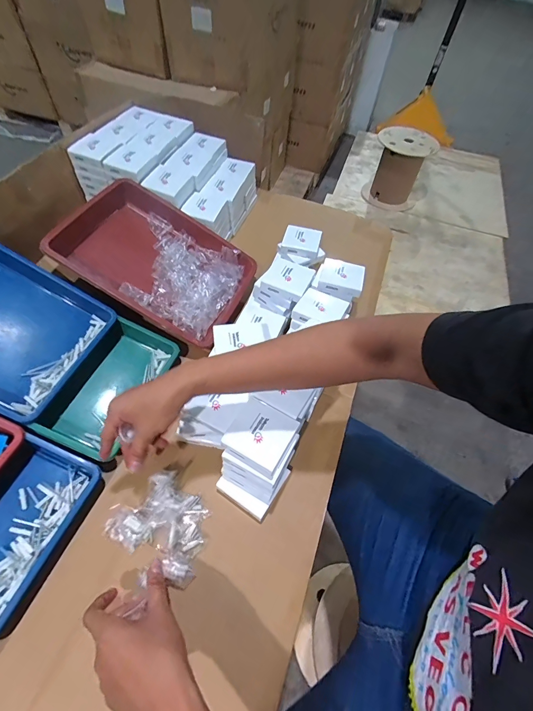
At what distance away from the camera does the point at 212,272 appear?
2.393 feet

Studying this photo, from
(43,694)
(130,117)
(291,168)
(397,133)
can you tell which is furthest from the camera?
(291,168)

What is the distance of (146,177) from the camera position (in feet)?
2.327

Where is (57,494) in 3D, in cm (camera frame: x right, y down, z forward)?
(-30.9, 20.5, 49.5)

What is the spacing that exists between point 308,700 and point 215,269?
28.56 inches

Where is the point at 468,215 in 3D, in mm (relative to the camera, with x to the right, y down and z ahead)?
(1242, -859, 2058)

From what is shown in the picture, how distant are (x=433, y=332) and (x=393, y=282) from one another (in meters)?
1.518

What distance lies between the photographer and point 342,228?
898 mm

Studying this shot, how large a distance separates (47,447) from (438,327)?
550mm

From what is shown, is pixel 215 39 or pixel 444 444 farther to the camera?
pixel 444 444

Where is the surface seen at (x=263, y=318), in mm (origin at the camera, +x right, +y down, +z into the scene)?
(-7, -71, 651)

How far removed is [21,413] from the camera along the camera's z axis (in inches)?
20.24

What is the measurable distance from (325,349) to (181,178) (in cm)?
57.2

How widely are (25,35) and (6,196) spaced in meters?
1.966

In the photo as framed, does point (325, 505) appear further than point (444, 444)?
No

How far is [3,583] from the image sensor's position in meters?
0.438

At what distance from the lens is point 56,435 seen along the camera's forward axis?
51.3 centimetres

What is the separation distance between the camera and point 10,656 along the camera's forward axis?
1.354ft

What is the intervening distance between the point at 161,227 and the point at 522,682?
2.711 feet

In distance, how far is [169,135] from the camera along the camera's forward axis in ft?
2.518

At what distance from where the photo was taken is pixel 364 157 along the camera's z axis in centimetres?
210.6

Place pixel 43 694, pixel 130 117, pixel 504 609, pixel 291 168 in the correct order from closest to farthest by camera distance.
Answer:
1. pixel 504 609
2. pixel 43 694
3. pixel 130 117
4. pixel 291 168
